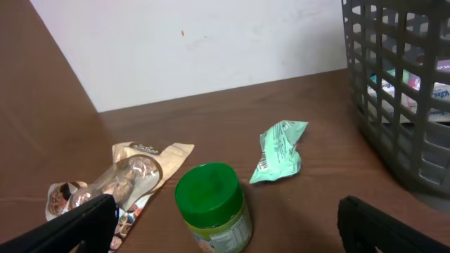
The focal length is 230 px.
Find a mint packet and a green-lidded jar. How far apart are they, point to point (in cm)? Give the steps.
Mint packet: pixel (280, 161), depth ≈ 29.3 cm
Green-lidded jar: pixel (209, 199), depth ≈ 21.3 cm
Difference across the image ≈ 8.8 cm
Depth difference = 29.3 - 21.3 = 8.0 cm
Distance = sqrt(difference across the image^2 + depth difference^2) = sqrt(8.8^2 + 8.0^2) = 11.9 cm
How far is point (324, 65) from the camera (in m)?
0.57
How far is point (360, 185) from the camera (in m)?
0.28
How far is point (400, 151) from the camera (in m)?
0.24
